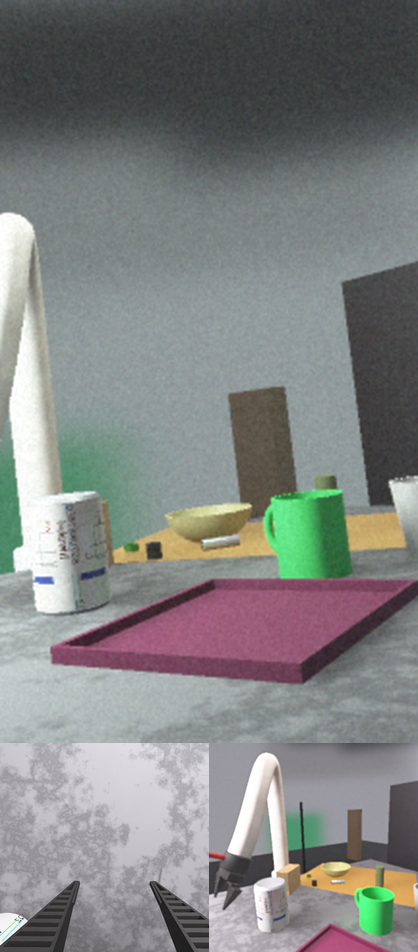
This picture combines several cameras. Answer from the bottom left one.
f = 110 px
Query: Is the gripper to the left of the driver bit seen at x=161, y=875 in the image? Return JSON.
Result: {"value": true}
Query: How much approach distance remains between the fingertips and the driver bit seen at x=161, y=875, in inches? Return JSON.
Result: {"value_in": 1.3}
